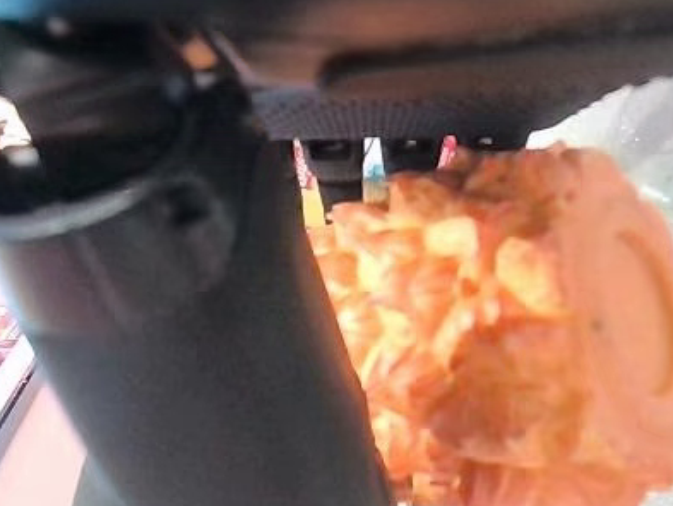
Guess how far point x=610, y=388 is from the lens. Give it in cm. 8.8 cm.
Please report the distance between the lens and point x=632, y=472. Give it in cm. 8.7 cm.
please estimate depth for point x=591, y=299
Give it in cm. 9.2 cm.
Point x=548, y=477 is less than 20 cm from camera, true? Yes.
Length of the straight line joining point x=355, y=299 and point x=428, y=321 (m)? 0.016 m.
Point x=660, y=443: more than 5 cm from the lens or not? Yes.
